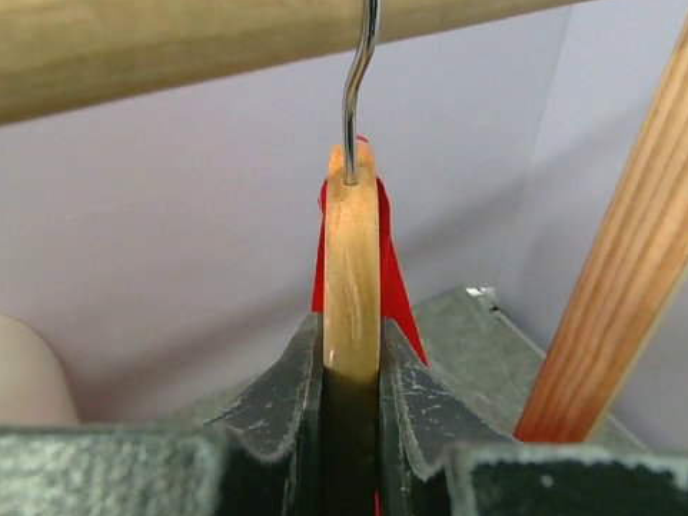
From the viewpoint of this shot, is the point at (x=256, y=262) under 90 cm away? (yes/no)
yes
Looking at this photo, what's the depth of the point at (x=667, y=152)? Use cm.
24.5 cm
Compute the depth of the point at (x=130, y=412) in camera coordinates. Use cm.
64.6 cm
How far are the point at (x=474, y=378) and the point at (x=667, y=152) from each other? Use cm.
52.3 cm
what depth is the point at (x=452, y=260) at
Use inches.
31.3 in
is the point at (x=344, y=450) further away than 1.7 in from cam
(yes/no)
yes
